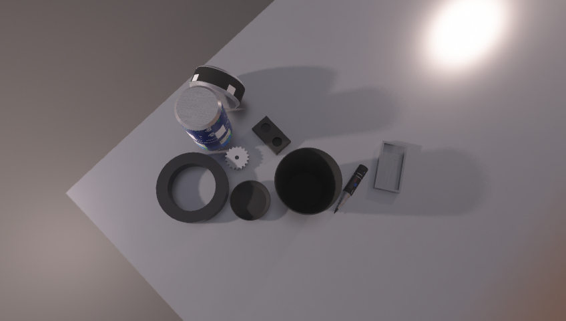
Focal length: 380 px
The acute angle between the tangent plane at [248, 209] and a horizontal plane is 0°.
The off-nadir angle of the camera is 13°.
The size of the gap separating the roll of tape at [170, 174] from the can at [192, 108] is 1.0 cm.
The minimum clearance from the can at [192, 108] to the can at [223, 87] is 1.3 cm.
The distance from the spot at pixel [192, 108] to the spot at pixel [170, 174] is 13.5 cm.
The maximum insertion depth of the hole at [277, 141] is 1.0 cm.
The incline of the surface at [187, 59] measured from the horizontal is 0°.
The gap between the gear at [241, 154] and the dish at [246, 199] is 2.3 cm.
